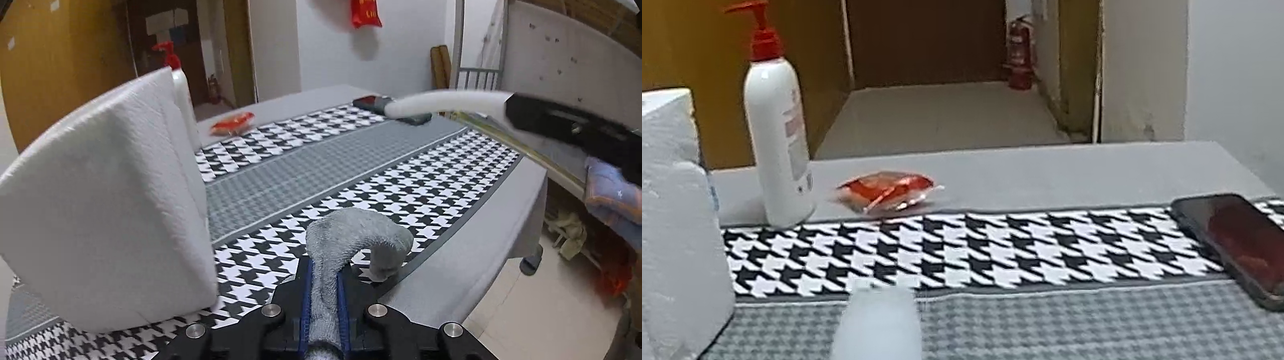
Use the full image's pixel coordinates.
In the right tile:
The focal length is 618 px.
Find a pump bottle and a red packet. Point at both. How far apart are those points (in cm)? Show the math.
Pump bottle: at (777, 128), depth ≈ 50.6 cm
Red packet: at (887, 191), depth ≈ 54.1 cm
Offset in the image plane ≈ 10.5 cm
Depth offset = 54.1 − 50.6 = 3.5 cm
Total distance = √(offset in the image plane² + depth offset²) = √(10.5² + 3.5²) = 11.1 cm
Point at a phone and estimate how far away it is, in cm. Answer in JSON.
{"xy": [1254, 250], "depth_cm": 40.2}
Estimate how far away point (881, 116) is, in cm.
349.9
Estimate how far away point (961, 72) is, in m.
3.965
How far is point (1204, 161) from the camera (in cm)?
59.2
